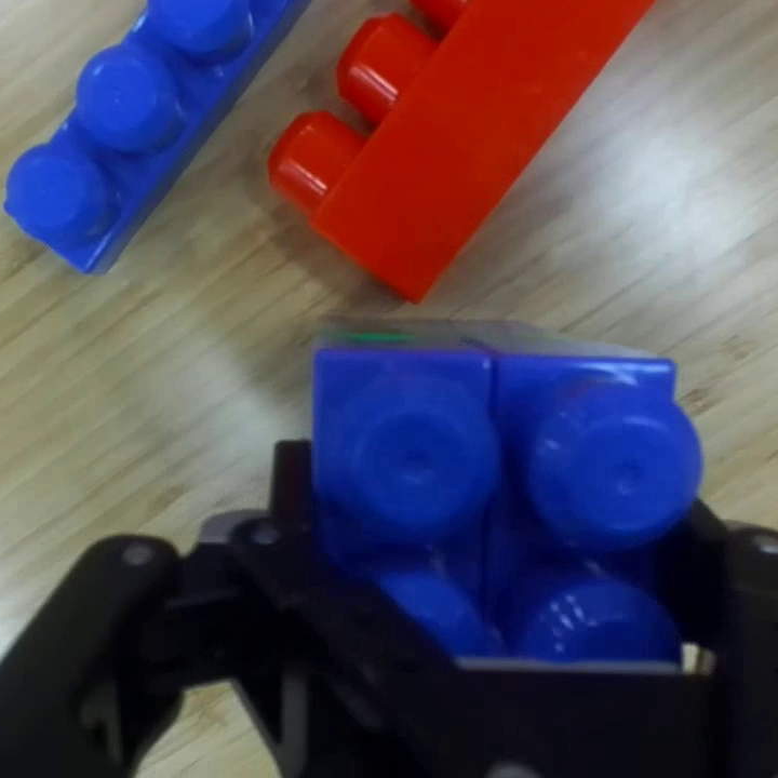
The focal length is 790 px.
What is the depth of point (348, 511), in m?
0.13
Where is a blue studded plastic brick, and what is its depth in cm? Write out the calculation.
Position in the image: (162, 84)
Opposite edges: (92, 59), (202, 143)
Span in the image = sqrt((202 - 92)**2 + (143 - 59)**2) = 138 px
Real span ~ 3.7 cm
Distance from the camera = focal length * real span / span in the image = 790 * 3.7 / 138 = 21.2 cm
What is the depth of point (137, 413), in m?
0.26
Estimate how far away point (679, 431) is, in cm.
12.4
